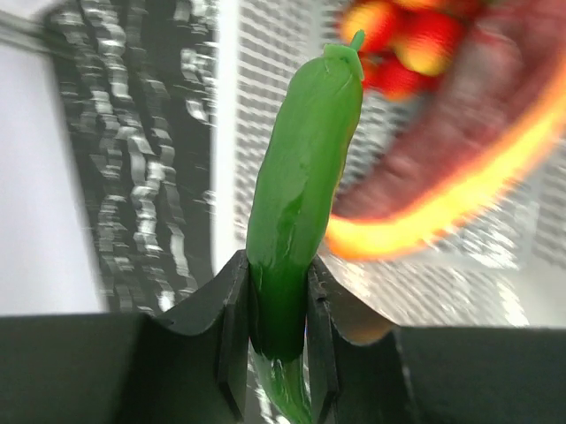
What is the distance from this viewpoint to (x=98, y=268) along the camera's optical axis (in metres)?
0.470

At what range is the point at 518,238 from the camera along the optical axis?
0.902 ft

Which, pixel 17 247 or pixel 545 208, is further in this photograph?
pixel 17 247

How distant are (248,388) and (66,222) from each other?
334 millimetres

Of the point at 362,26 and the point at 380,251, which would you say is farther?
the point at 380,251

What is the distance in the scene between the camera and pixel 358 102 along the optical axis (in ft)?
0.449

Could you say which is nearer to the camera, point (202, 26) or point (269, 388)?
point (269, 388)

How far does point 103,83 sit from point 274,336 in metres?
0.435

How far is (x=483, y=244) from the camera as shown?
285 millimetres

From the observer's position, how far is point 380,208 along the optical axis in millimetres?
282

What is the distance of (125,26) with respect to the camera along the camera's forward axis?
0.409m

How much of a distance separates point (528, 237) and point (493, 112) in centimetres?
11.3

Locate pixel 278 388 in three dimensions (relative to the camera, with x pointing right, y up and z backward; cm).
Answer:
(-0.2, -6.5, -12.9)

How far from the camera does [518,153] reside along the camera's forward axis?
0.745ft

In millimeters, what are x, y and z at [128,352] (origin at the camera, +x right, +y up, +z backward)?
(-15, -13, -32)

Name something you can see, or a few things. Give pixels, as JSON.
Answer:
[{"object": "white basket", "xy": [266, 106]}]

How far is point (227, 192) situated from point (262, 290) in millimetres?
264

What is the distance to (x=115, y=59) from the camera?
420mm
